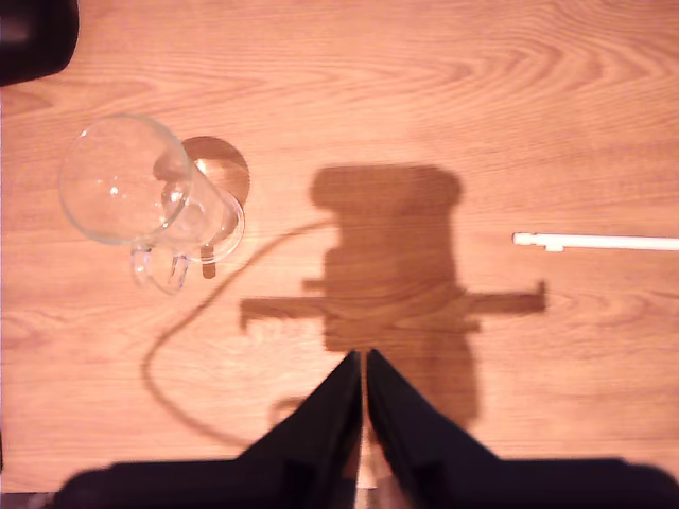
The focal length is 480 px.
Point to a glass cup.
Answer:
(128, 180)

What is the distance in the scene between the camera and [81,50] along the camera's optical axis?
14.35 inches

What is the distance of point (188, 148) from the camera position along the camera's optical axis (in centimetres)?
34.9

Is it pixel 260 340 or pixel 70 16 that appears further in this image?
pixel 70 16

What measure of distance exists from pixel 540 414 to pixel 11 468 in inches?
13.98

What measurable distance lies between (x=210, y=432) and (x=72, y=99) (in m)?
0.26

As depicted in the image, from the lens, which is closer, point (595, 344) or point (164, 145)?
point (164, 145)

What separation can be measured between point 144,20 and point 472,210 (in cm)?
28.4

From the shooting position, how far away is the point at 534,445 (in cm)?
31.0

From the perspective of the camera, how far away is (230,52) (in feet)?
1.17

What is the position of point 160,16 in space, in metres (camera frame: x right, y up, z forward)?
(-0.144, 0.188, 0.365)

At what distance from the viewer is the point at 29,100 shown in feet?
1.18

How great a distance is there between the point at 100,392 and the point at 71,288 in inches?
2.96

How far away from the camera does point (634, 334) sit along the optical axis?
0.32 metres

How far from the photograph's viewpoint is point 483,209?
0.33 metres

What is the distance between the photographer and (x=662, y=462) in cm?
30.4

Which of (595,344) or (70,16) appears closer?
(595,344)

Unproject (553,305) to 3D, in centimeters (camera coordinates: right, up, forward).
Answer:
(13.4, -2.8, 32.0)

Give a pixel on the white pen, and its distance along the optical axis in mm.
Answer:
(599,242), 320 mm
